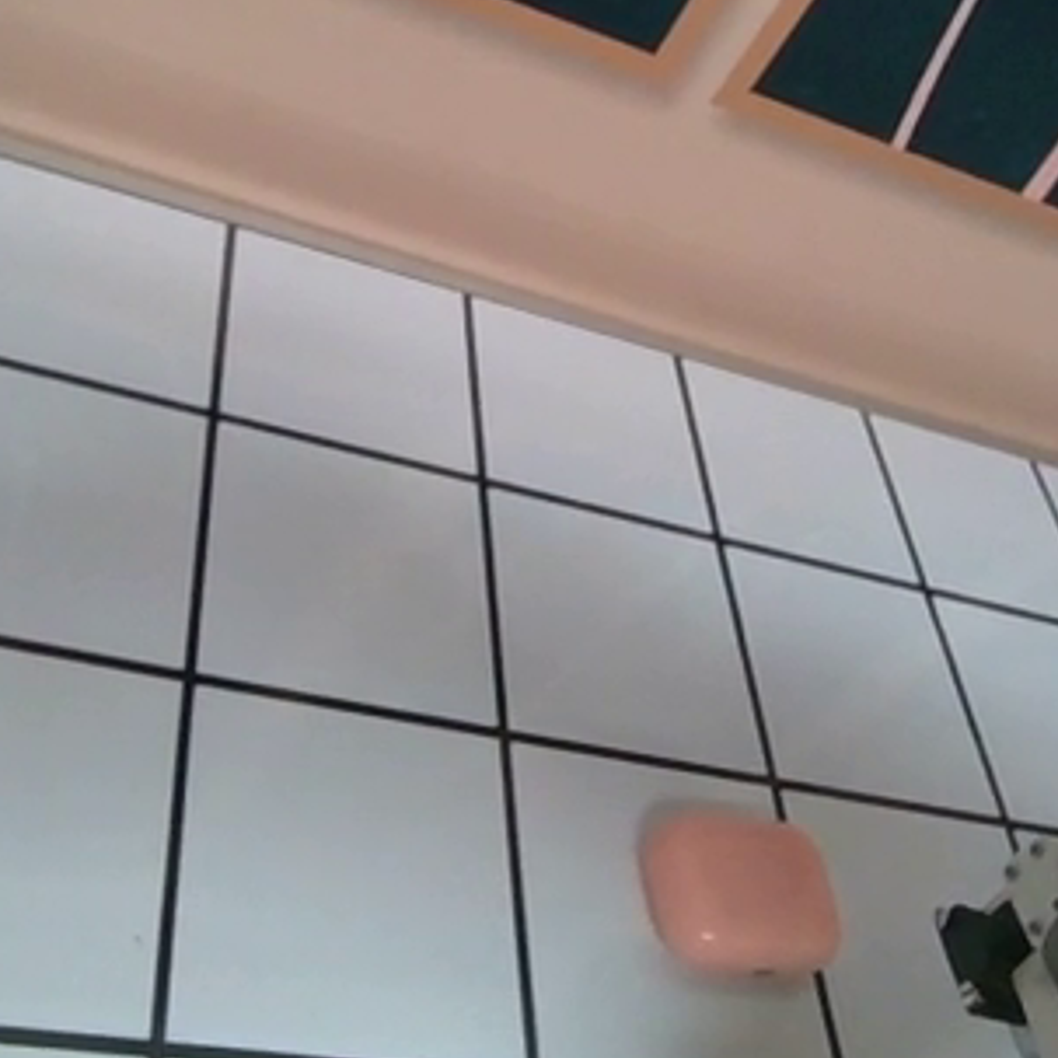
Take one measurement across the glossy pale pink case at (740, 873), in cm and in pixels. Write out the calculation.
Real size ≈ 4.5 cm
Edges: (740, 815), (740, 972)
Size in the image = 972 - 815 = 157 px
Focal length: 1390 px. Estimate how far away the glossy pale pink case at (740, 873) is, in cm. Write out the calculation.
Distance = focal length × real size / size in the image = 1390 × 4.5 / 157 = 39.8 cm
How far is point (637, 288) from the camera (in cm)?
61.3
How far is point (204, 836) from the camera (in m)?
0.364
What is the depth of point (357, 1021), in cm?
34.7
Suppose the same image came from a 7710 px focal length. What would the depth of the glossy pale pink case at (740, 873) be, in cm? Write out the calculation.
Distance = focal length × real size / size in the image = 7710 × 4.5 / 157 = 221.0 cm
